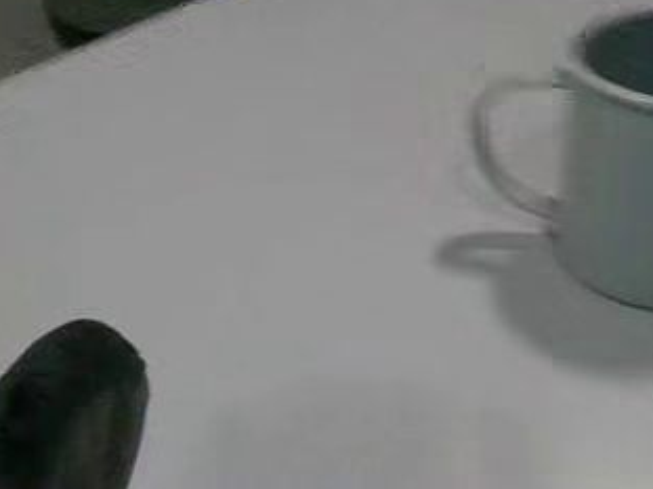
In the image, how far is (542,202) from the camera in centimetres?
32.2

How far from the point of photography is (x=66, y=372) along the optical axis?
85 mm

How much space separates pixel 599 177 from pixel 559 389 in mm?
68

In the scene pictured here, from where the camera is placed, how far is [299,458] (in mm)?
250

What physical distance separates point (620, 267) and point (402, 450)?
0.096 m

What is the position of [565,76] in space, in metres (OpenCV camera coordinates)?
(0.076, -0.053, 0.272)

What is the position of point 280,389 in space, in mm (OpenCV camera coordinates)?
(-15, 47, 275)

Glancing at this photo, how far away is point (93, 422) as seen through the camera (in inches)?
3.30

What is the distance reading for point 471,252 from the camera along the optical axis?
12.67 inches

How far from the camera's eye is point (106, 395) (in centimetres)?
8.8

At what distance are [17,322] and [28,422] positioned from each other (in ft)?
0.847

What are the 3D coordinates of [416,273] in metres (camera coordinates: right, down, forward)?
(0.033, 0.011, 0.315)

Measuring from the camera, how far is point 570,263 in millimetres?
301

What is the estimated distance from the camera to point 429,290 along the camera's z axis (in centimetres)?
30.7

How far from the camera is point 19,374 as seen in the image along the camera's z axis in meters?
0.083
